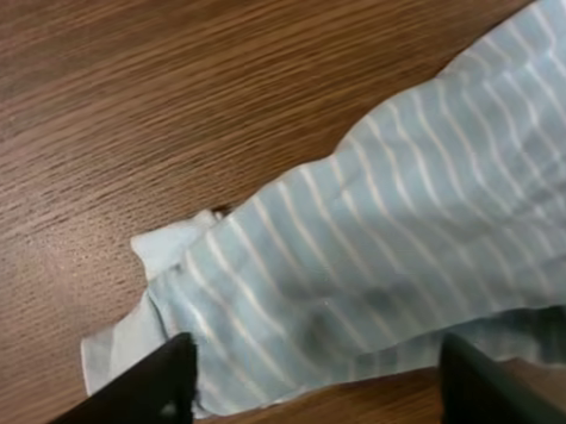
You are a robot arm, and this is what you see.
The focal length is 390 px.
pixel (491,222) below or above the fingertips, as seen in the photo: above
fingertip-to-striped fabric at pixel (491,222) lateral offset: right 2.6 inches
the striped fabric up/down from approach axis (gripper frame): up 0.2 inches
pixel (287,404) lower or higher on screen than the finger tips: lower
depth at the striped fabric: 5.8 inches
